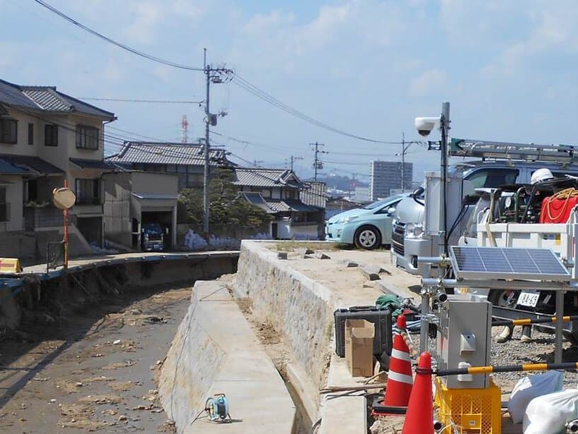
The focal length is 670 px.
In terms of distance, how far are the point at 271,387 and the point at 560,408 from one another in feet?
18.6

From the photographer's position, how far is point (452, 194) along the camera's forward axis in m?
9.73

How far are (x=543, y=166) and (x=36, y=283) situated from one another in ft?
57.7

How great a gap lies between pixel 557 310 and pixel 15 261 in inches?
749

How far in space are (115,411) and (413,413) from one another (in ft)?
36.4

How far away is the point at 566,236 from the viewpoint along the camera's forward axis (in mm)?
6460

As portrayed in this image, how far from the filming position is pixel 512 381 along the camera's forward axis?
699cm

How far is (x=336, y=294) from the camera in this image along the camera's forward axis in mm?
11310

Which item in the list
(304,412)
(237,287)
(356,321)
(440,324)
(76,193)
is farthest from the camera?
(76,193)

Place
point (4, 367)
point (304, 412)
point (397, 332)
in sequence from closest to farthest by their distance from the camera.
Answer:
point (397, 332)
point (304, 412)
point (4, 367)

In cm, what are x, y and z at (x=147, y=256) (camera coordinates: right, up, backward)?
(-686, -192, -3277)

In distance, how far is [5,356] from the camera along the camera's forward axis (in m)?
18.6

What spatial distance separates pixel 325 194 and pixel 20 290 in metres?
37.2

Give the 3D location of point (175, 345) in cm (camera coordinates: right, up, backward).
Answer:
(-312, -354, -1860)

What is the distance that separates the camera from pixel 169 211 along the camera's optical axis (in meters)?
39.0

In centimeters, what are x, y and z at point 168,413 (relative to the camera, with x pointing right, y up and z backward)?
(-255, -415, -1423)

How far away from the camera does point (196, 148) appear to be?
48.6 m

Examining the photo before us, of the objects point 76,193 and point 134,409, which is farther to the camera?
point 76,193

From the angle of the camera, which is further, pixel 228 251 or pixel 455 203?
pixel 228 251

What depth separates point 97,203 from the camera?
35.9 metres

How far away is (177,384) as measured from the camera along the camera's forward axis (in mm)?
14945

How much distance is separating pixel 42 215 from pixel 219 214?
44.6 ft

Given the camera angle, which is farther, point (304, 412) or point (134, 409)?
point (134, 409)
